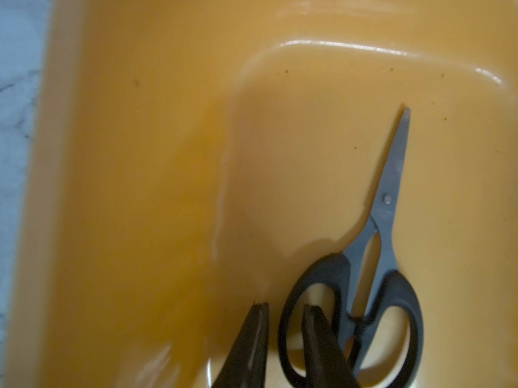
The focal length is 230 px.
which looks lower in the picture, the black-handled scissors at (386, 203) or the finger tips The finger tips are lower in the picture.
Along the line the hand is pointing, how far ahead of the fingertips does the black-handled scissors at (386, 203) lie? Close to 2.3 cm.
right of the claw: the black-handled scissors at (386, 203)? yes
